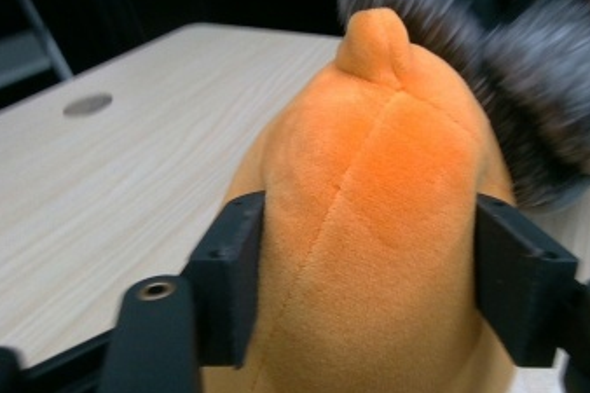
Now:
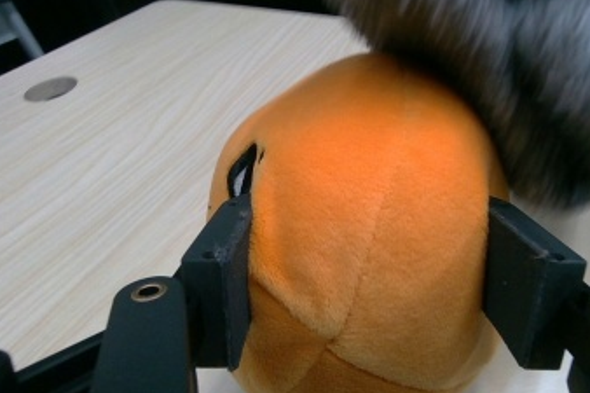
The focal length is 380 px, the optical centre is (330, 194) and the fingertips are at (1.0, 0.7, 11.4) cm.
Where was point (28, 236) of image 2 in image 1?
[66, 239]
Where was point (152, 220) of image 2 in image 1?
[185, 226]
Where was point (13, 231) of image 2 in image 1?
[51, 234]
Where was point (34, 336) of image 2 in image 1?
[68, 335]
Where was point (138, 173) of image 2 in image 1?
[171, 182]
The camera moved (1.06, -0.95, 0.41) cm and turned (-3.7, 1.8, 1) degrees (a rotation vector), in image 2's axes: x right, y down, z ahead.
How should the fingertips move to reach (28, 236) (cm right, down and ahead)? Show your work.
Same point in image 1: (66, 239)
Lens distortion: small
Corrected for the turn = (66, 239) rotated by (3.7, -1.8, -1) degrees = (50, 220)
Parallax in x = 50 - 28 = 22 px
Pixels from centre = 50 - 330 = -280 px
Depth = (focal length × move right - pixels from centre × move ahead) / parallax = (380 × 1.06 - (-280) × 0.41) / 22 = (402.8 - (-114.8)) / 22 = 517.6 / 22 = 23.5 cm
Right of the camera ≈ -18.8 cm
Down from the camera ≈ 2.7 cm
From the fingertips = (right, down, depth) - fingertips = (-18.8, 2.7, 23.5) - (1.0, 0.7, 11.4) = (-19.8, 2.0, 12.1) cm
If I closed now, would that point be between the fingertips? no
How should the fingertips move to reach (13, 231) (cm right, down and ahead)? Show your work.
Same point in image 1: (51, 234)
Lens distortion: small
Corrected for the turn = (51, 234) rotated by (3.7, -1.8, -1) degrees = (34, 215)
Parallax in x = 34 - 13 = 21 px
Pixels from centre = 34 - 330 = -296 px
Depth = (focal length × move right - pixels from centre × move ahead) / parallax = (380 × 1.06 - (-296) × 0.41) / 21 = (402.8 - (-121.36)) / 21 = 524.16 / 21 = 25.0 cm
Right of the camera ≈ -21.1 cm
Down from the camera ≈ 2.5 cm
From the fingertips = (right, down, depth) - fingertips = (-21.1, 2.5, 25.0) - (1.0, 0.7, 11.4) = (-22.1, 1.8, 13.6) cm
If I closed now, would that point be between the fingertips? no
